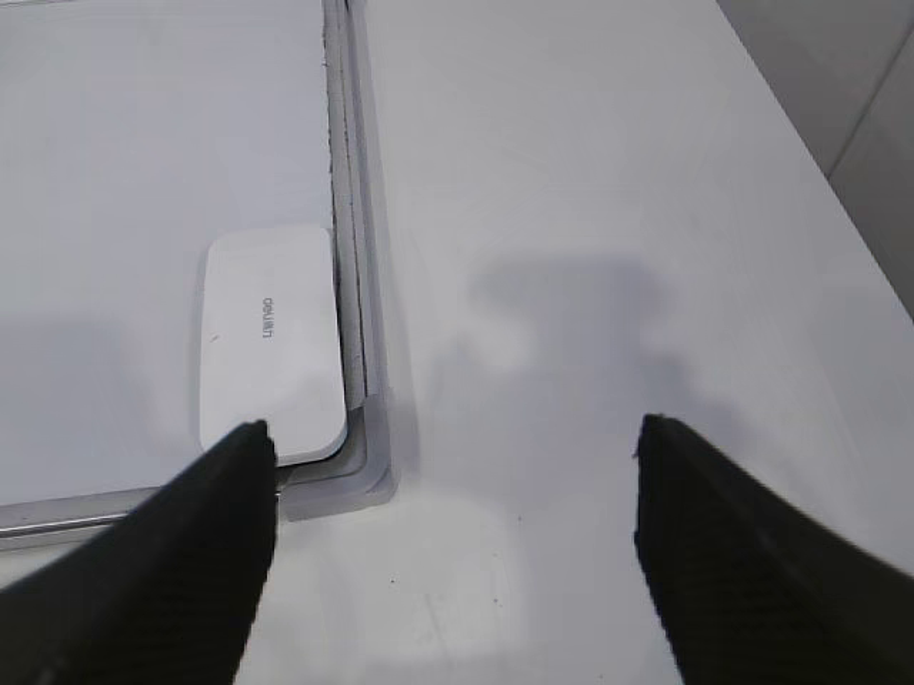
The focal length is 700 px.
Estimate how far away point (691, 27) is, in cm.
53.3
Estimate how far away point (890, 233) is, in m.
0.811
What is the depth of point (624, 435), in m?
0.335
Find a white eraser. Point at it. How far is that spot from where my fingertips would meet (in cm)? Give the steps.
Where the fingertips would meet: pixel (453, 463), depth ≈ 12.1 cm
White eraser: pixel (272, 364), depth ≈ 31.3 cm
Ahead = object depth - fingertip depth = 31.3 - 12.1 = 19.2 cm
Right of the fingertips ≈ -8.3 cm
Down from the fingertips ≈ -0.4 cm
Total distance = √(ahead² + right² + down²) = √(19.2² + (-8.3)² + (-0.4)²) = 20.9 cm
